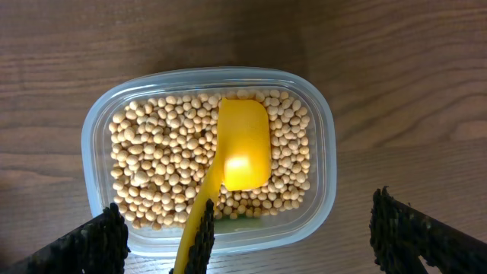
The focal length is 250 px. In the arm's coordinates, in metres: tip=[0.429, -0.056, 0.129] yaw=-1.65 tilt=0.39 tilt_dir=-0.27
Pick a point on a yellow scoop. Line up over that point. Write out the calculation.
Yellow scoop: at (240, 166)
Where the gripper would land: (234, 185)
Error right in the picture ≈ 0.004 m
Error up in the picture ≈ 0.013 m
Picture right, in the arm's axes = (cos(yaw), sin(yaw)) = (cos(-1.65), sin(-1.65)) = (-0.079, -0.997)
Picture up, in the arm's axes = (-sin(yaw), cos(yaw)) = (0.997, -0.079)
Move = error right × picture right + error up × picture up = 0.004 × (-0.079, -0.997) + 0.013 × (0.997, -0.079) = (0.013, -0.005) m
New position = tip + move = (0.429, -0.056) + (0.013, -0.005) = (0.442, -0.061) m
Distance to move = √(0.013² + (-0.005)²) = 0.014 m
Lined up before the move (within 0.02 m)? 0.014 < 0.02, so yes
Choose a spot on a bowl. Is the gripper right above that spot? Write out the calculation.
Bowl: at (244, 234)
Where the gripper would land: (234, 185)
Error right in the picture ≈ 0.008 m
Error up in the picture ≈ -0.036 m
Picture right, in the arm's axes = (cos(yaw), sin(yaw)) = (cos(-1.65), sin(-1.65)) = (-0.079, -0.997)
Picture up, in the arm's axes = (-sin(yaw), cos(yaw)) = (0.997, -0.079)
Move = error right × picture right + error up × picture up = 0.008 × (-0.079, -0.997) + (-0.036) × (0.997, -0.079) = (-0.037, -0.005) m
New position = tip + move = (0.429, -0.056) + (-0.037, -0.005) = (0.392, -0.061) m
Distance to move = √((-0.037)² + (-0.005)²) = 0.037 m
Lined up (within 0.02 m)? 0.037 ≥ 0.02, so no
